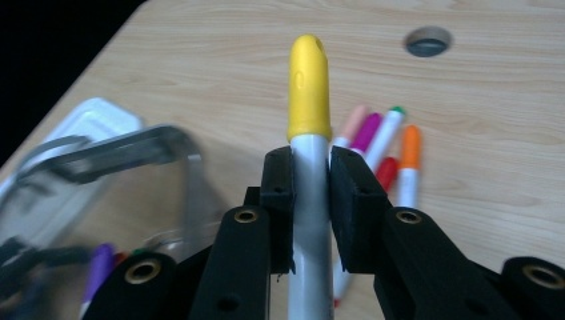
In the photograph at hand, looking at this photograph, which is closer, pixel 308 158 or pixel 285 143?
pixel 308 158

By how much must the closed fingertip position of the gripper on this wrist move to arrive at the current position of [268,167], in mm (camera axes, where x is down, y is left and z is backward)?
(-4, 13, 20)

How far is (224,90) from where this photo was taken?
384 mm

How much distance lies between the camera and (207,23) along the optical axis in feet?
1.57

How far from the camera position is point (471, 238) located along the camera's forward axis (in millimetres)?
219

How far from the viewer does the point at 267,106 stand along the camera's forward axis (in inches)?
13.65

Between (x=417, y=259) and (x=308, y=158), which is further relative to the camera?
(x=308, y=158)

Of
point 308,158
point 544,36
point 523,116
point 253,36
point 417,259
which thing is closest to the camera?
point 417,259

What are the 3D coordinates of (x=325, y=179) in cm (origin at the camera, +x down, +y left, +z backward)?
(0.7, -1.6, -10.6)

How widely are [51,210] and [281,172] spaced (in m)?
0.41

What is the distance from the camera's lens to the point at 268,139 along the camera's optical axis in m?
0.32

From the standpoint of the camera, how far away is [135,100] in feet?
1.42

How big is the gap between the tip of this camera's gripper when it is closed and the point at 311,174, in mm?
9

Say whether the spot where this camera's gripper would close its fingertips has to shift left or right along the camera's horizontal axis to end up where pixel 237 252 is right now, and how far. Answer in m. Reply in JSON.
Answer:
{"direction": "left", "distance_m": 0.018}

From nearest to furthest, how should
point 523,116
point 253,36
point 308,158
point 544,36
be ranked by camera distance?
point 308,158 < point 523,116 < point 544,36 < point 253,36

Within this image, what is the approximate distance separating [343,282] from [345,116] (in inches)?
6.46

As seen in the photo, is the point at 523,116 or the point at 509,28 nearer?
the point at 523,116

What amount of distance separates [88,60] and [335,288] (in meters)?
0.65

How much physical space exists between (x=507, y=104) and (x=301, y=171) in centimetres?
25.5

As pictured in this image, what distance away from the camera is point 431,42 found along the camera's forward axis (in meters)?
0.32

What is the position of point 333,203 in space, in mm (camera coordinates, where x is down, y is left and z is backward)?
(15, -17, -97)

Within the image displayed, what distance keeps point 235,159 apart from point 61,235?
23.4 cm

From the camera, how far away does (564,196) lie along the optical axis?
214 mm

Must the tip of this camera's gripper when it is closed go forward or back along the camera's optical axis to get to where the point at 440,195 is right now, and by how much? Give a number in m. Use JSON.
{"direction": "forward", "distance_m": 0.128}

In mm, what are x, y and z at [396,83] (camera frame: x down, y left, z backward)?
(-81, -121, -307)

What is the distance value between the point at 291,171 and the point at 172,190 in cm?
27.3

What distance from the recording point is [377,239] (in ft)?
0.25
